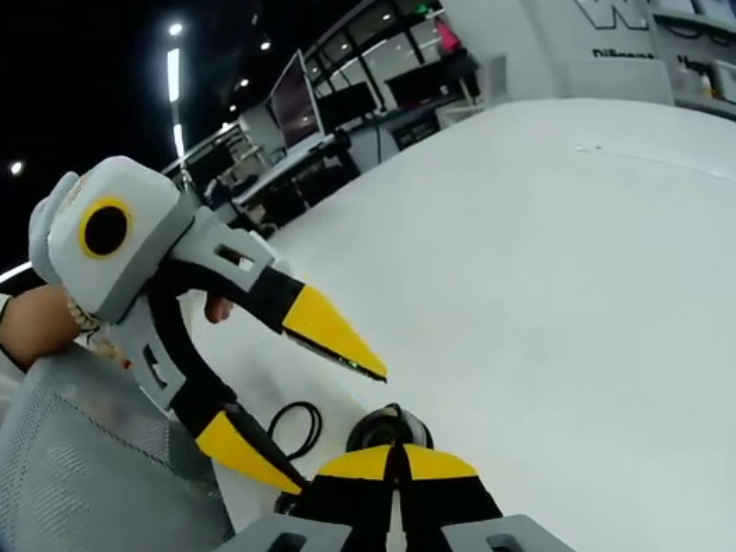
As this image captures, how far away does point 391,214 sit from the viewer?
1.298 feet

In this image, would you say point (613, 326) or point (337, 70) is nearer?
point (613, 326)

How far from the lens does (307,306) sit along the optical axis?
121 millimetres

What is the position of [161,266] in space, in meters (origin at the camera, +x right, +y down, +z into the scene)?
(-0.105, -0.007, 0.124)

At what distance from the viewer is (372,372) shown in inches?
4.60

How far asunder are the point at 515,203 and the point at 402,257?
13.8 centimetres

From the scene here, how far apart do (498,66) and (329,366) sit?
2.099 m

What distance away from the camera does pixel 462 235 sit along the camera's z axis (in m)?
0.279

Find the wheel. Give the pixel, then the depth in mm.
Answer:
[391, 431], 129 mm

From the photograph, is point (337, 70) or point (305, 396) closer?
point (305, 396)

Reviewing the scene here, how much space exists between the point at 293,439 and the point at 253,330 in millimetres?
168

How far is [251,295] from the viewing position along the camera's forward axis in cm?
12.2

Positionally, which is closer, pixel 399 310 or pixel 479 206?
pixel 399 310

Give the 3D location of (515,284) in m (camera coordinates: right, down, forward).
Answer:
(0.107, 0.005, 0.197)

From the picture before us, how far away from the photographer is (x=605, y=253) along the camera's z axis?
0.175 metres

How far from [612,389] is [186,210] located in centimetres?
23.2

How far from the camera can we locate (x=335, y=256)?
0.367 meters

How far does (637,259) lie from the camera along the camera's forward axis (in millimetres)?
153
